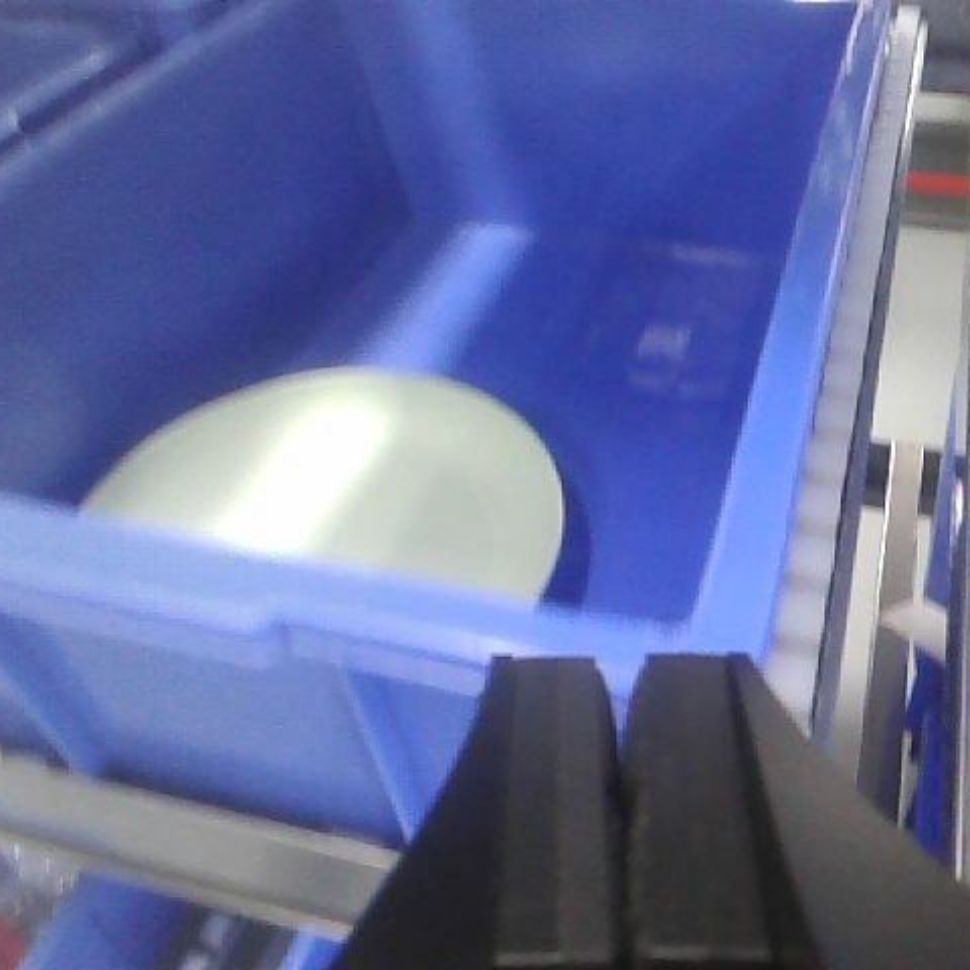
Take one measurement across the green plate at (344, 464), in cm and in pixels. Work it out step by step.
Real size ≈ 20.5 cm
Edge pixels: (158, 430), (564, 505)
Size in pixels = √((564 − 158)² + (505 − 430)²) = 413 px
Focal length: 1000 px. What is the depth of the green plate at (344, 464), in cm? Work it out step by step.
Distance = focal length × real size ÷ size in pixels = 1000 × 20.5 ÷ 413 = 49.6 cm
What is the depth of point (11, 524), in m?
0.27
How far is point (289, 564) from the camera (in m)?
0.26
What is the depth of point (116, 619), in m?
0.26
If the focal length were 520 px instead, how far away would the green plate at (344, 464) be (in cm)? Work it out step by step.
Distance = focal length × real size ÷ size in pixels = 520 × 20.5 ÷ 413 = 25.8 cm
